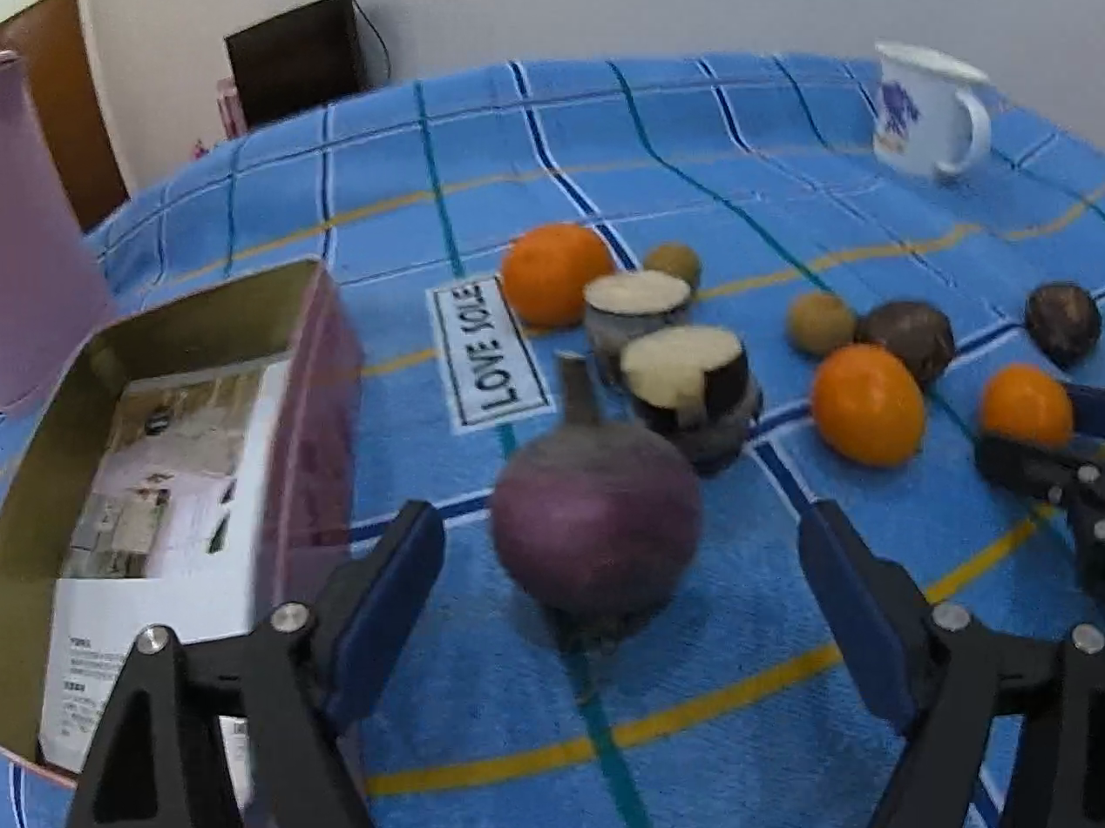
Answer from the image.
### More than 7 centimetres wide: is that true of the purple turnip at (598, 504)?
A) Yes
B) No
B

